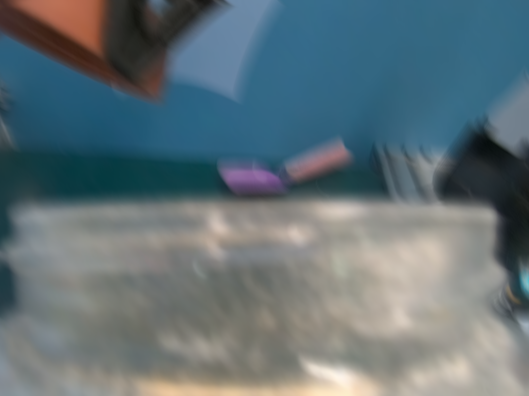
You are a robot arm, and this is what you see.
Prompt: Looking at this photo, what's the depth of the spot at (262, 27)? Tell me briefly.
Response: Looks like 53.8 centimetres.

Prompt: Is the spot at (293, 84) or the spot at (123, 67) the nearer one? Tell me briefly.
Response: Closer: the spot at (123, 67)

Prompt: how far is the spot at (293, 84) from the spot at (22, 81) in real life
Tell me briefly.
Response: Roughly 45.6 centimetres in a straight line.

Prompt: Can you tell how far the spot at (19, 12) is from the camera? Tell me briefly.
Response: Somewhere near 9.9 centimetres.

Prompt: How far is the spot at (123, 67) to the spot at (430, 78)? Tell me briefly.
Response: Around 55.5 centimetres, point to point.

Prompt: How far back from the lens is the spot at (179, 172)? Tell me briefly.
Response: Looks like 54.5 centimetres.

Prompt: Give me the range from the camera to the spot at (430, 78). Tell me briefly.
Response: Estimated at 56.8 centimetres.

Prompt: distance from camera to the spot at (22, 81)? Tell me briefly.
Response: Its depth is about 60.3 centimetres.

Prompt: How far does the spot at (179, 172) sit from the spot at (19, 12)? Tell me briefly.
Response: Estimated: 45.1 centimetres.

